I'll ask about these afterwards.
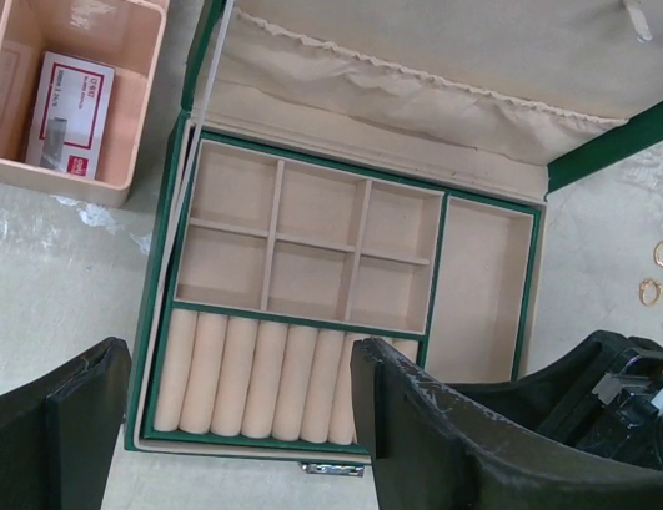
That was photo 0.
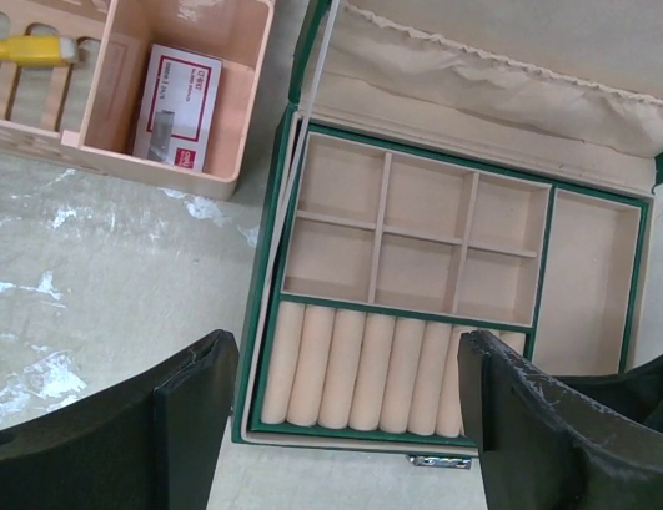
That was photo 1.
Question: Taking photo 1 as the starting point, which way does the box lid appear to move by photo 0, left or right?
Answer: left

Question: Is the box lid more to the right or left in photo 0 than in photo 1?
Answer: left

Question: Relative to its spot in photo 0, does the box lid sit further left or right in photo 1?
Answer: right

